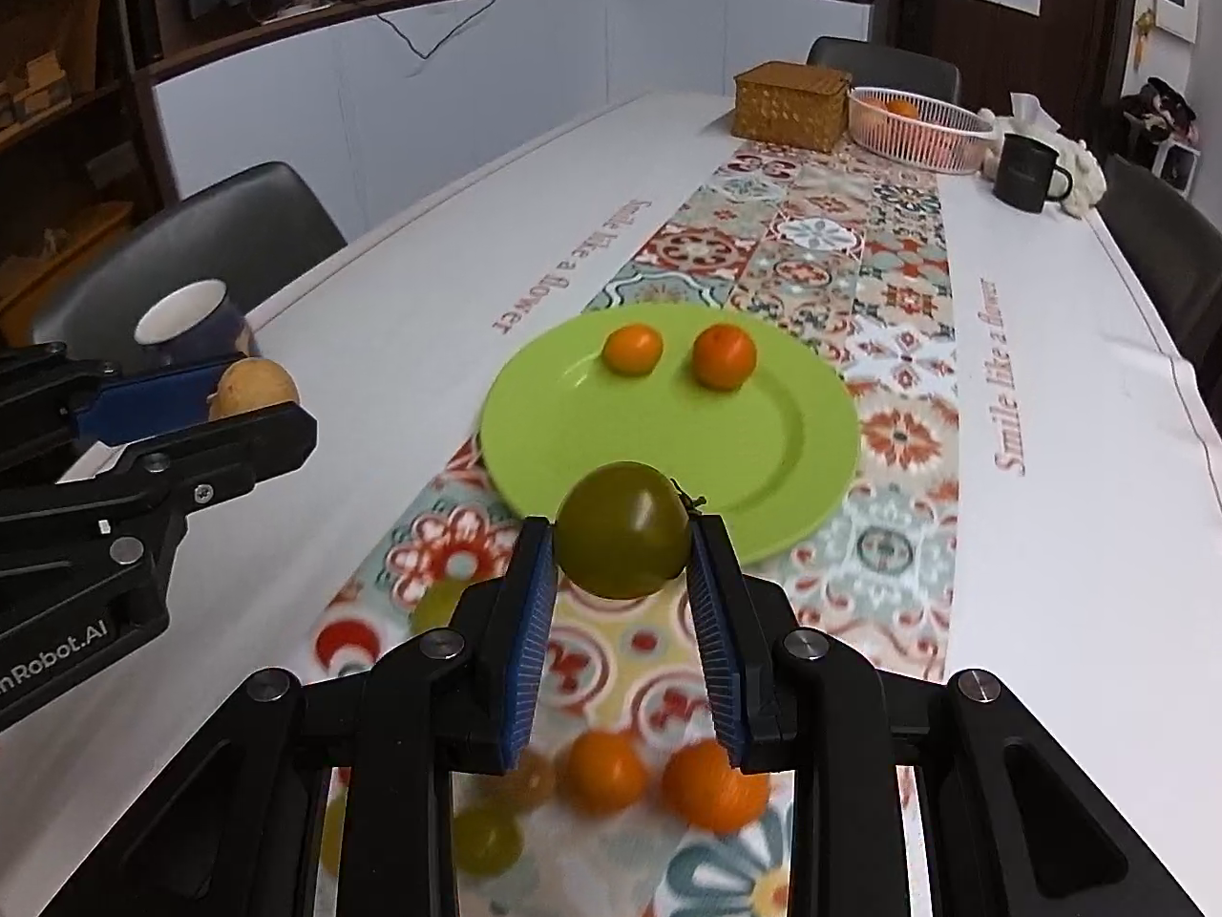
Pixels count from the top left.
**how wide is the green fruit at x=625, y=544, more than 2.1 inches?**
No.

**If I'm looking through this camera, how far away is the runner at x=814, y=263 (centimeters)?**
51.6 centimeters.

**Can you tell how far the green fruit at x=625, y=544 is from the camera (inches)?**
4.1 inches.

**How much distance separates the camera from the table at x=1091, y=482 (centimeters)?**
29.9 centimeters.

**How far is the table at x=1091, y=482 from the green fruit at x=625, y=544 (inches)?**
14.7 inches.

